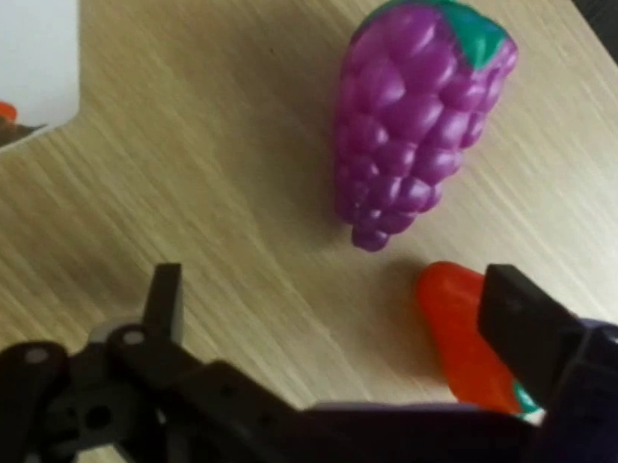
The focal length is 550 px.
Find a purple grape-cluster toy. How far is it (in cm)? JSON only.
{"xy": [429, 60], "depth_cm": 15.0}
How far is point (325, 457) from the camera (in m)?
0.074
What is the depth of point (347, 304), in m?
0.187
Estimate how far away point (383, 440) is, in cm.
8.8
